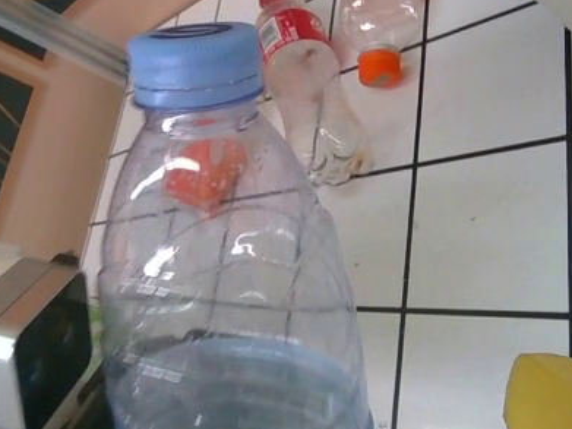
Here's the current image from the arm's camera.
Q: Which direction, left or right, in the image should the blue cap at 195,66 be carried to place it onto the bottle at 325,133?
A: Right
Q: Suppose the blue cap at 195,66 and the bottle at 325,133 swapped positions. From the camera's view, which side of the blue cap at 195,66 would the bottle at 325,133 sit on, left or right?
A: Left
